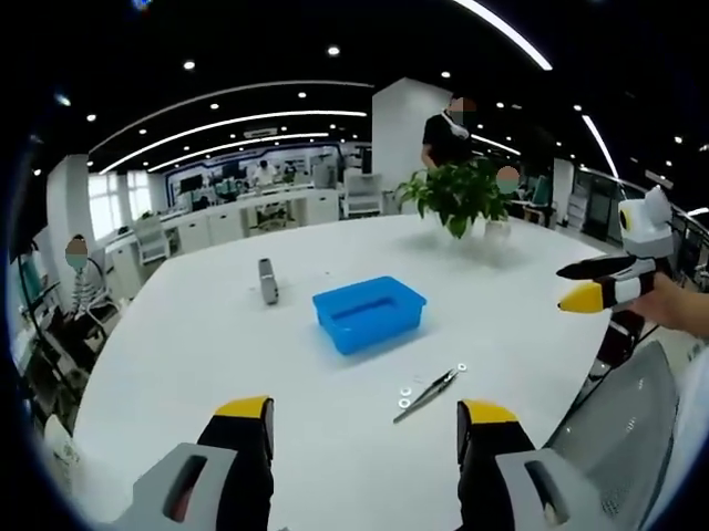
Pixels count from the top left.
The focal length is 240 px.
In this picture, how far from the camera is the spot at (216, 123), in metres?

about 3.024 m

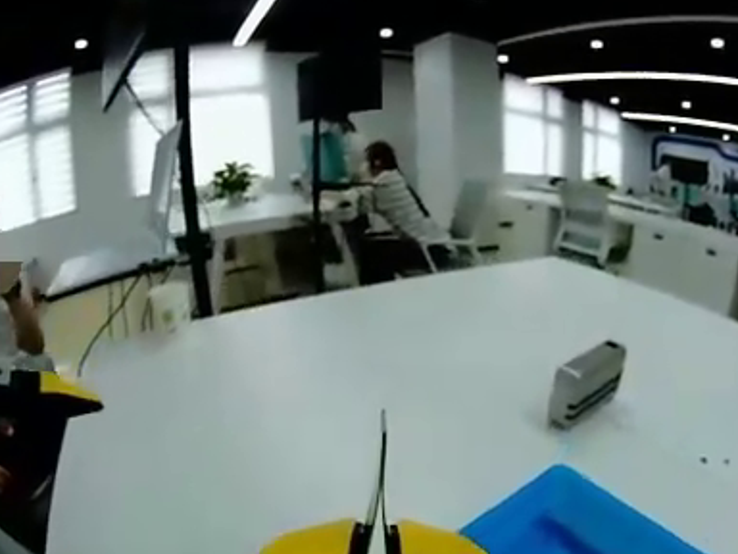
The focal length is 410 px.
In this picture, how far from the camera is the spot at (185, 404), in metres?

about 0.429 m

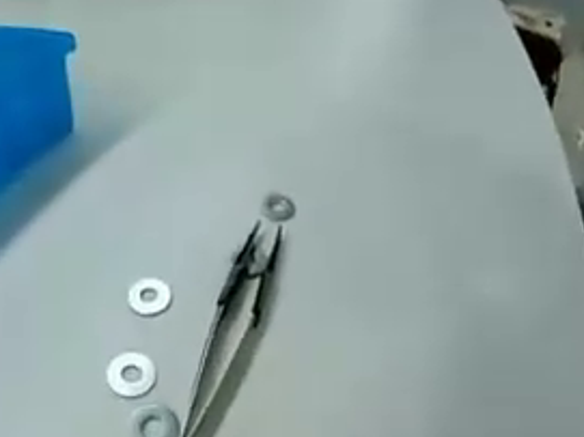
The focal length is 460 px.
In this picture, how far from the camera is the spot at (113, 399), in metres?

about 0.128 m

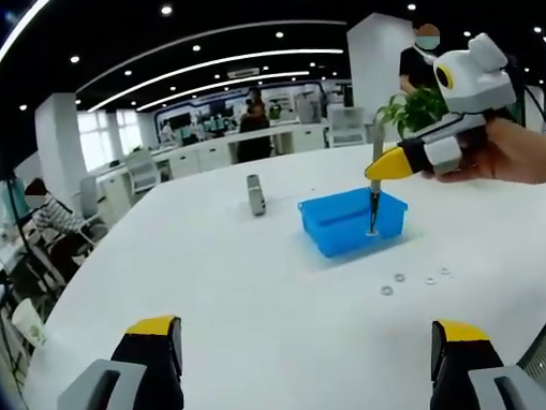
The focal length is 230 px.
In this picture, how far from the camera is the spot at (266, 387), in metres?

about 0.166 m

